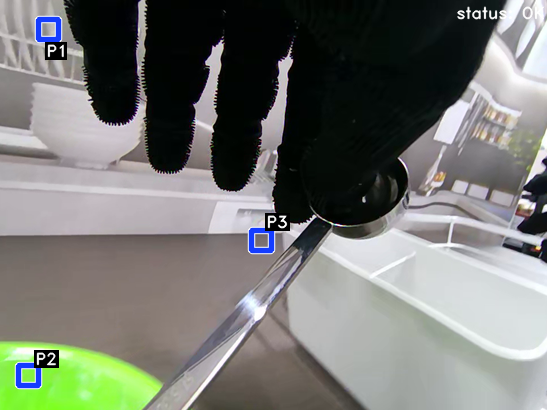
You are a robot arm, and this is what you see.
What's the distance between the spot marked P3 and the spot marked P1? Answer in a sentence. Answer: Going straight from the spot marked P3 to the spot marked P1 covers 381 millimetres.
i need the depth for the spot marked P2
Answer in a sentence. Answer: From the look of it, the spot marked P2 is 132 millimetres from the camera.
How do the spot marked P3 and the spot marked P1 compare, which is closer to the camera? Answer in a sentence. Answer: Of the two, the spot marked P3 and the spot marked P1, the one nearest the camera is the spot marked P1.
